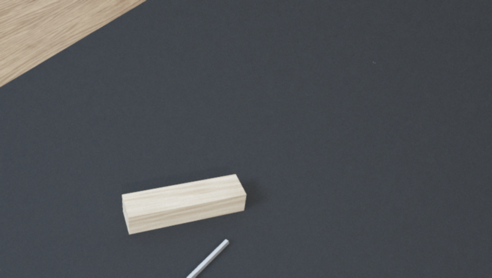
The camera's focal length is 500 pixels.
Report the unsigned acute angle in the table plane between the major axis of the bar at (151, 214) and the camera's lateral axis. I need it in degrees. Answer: 21
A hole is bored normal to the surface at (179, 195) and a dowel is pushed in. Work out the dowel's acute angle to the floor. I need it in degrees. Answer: 90
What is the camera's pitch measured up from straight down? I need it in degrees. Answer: 52
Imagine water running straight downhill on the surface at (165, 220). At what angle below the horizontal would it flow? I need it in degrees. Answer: 90
